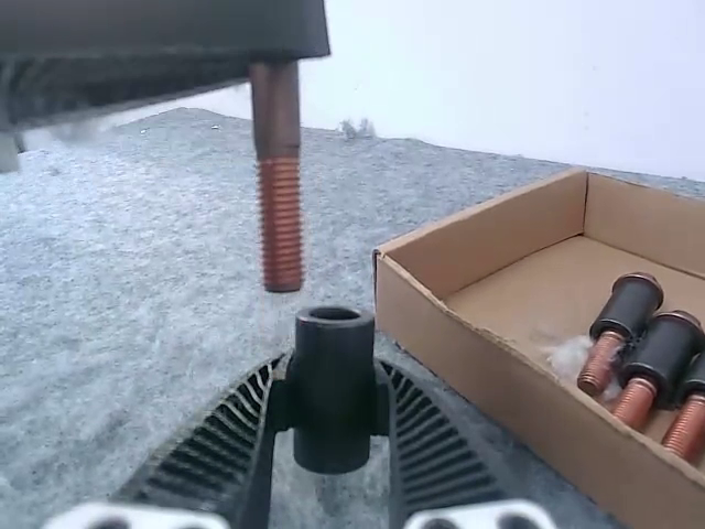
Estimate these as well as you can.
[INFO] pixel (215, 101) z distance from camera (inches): 27.7
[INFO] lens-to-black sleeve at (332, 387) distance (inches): 4.7
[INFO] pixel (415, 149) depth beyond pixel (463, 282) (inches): 10.0
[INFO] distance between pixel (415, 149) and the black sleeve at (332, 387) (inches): 17.1
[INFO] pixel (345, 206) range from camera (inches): 15.7
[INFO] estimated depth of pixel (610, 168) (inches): 17.3
